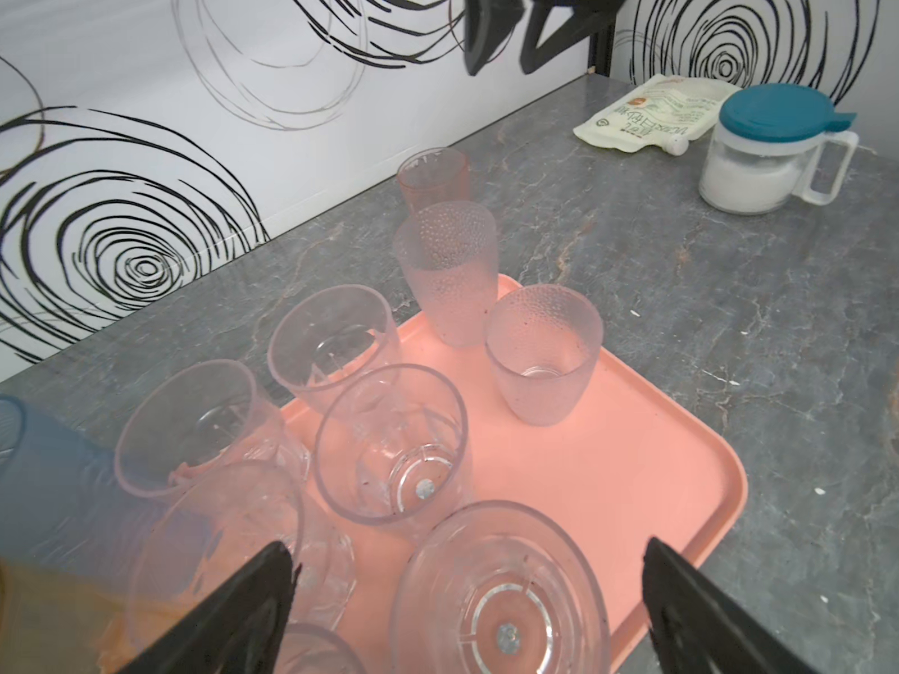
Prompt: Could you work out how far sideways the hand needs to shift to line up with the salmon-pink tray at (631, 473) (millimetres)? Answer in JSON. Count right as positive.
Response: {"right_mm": 111}

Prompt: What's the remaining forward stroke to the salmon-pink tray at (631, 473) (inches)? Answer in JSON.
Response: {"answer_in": 5.0}

